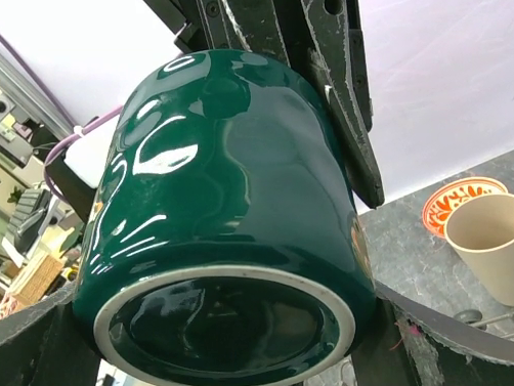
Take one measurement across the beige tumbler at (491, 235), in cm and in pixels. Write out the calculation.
Physical span ≈ 14.1 cm
Edge pixels: (483, 195), (505, 305)
Apparent span = √((505 - 483)² + (305 - 195)²) = 112 px
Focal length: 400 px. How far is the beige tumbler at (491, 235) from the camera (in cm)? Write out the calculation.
Distance = focal length × physical span / apparent span = 400 × 14.1 / 112 = 50.4 cm
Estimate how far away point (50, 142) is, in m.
0.846
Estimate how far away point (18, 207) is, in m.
0.934
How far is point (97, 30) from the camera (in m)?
0.705
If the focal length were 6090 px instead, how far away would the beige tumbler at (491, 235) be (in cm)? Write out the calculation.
Distance = focal length × physical span / apparent span = 6090 × 14.1 / 112 = 766.7 cm
